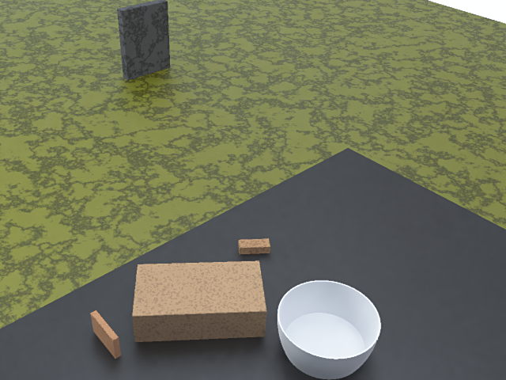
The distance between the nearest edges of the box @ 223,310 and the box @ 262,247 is 8 centimetres.
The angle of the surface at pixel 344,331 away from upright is 90 degrees.
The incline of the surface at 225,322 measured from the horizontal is 90 degrees.
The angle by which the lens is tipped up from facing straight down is 55 degrees.
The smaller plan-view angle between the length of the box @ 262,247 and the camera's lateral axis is 6 degrees.
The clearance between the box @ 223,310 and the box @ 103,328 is 3 centimetres.
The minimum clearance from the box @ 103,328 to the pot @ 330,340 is 23 centimetres.
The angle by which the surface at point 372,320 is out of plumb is 7 degrees.
